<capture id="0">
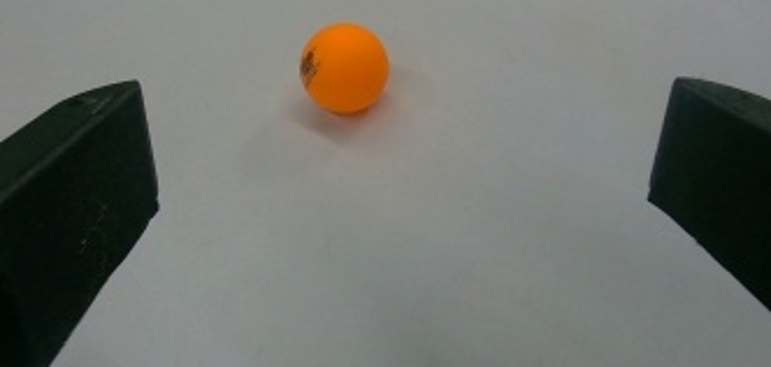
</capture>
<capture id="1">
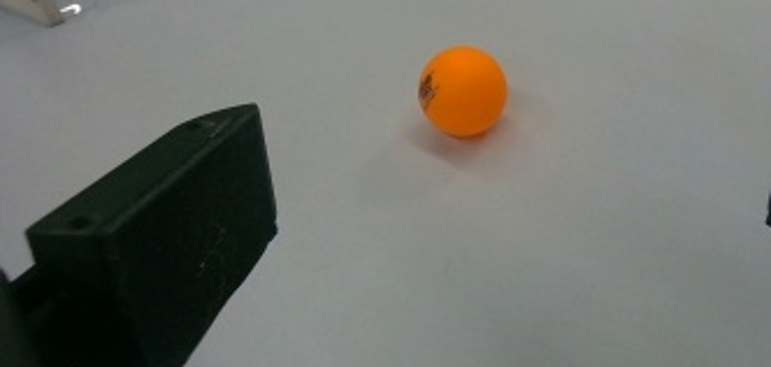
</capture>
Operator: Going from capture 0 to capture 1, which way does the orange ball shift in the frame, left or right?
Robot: Right.
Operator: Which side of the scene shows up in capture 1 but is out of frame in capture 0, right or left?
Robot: Left.
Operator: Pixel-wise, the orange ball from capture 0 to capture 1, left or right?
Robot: Right.
